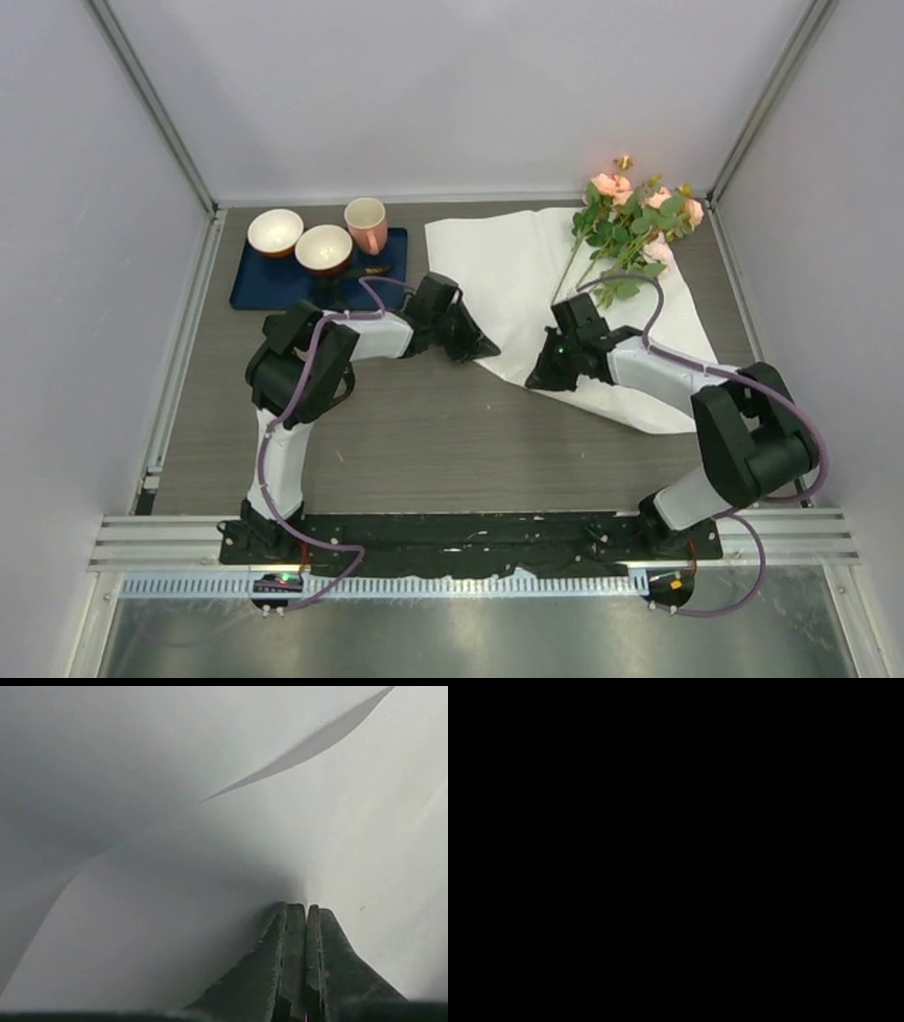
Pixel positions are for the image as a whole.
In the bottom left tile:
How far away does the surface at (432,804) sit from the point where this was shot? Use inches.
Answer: 7.0 inches
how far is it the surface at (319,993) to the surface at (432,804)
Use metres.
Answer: 0.115 metres
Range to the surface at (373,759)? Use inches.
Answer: 5.4 inches
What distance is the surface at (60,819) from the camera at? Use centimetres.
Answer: 8.7 centimetres
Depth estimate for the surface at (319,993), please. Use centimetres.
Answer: 8.2 centimetres
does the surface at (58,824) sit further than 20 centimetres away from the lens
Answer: no
